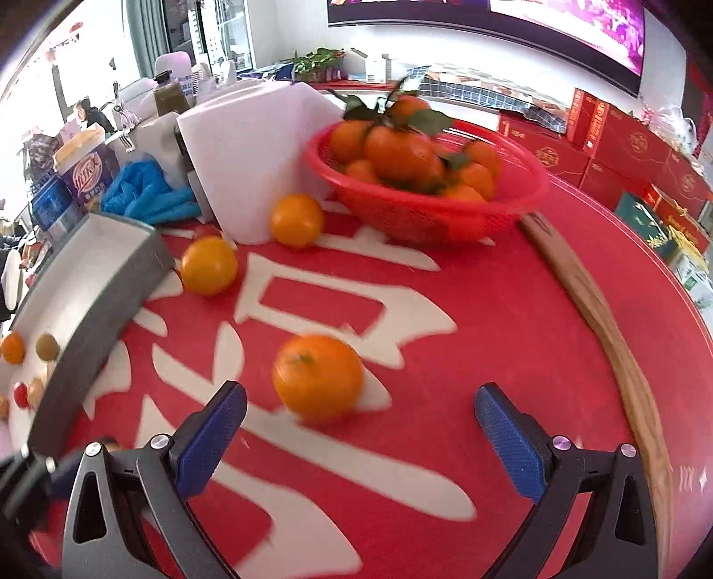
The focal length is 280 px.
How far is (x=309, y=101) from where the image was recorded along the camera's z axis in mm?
157

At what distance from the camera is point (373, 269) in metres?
0.16

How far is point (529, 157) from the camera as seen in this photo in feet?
0.53

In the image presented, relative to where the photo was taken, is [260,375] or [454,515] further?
[260,375]

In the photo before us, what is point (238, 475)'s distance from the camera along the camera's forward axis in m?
0.10

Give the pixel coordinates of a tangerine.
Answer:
[317, 377]

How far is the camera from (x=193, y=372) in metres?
0.12

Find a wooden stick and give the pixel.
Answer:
(597, 321)

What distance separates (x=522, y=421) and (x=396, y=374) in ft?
0.20

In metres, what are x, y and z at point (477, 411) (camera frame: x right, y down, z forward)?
(0.052, 0.046, 0.106)

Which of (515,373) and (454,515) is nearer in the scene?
(454,515)

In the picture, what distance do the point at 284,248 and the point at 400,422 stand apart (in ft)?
0.42

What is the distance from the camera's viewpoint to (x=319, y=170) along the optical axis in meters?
0.14

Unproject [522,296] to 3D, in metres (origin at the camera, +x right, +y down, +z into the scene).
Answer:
(0.099, -0.005, 0.146)

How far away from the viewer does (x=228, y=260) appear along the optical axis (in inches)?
5.65

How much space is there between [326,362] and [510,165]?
0.21 meters

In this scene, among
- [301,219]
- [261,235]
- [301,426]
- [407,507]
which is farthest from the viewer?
[261,235]

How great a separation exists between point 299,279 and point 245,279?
0.118 ft

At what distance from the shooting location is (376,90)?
1.15 meters
